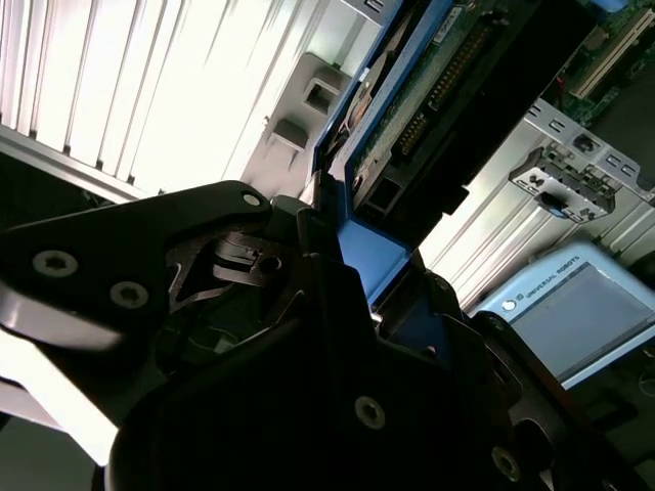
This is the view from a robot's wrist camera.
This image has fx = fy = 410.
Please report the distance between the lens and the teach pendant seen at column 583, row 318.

The teach pendant seen at column 583, row 318 has a depth from the camera of 55.2 centimetres.

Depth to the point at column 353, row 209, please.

From where the picture was taken, the point at column 353, row 209 is about 13.4 centimetres away.

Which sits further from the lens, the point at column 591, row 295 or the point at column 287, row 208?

Ranking the point at column 287, row 208 and the point at column 591, row 295 by depth, the farther comes out as the point at column 591, row 295.

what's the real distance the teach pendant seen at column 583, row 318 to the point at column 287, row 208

The 3D distance between the teach pendant seen at column 583, row 318 and the point at column 287, row 208 comes to 57.5 centimetres.

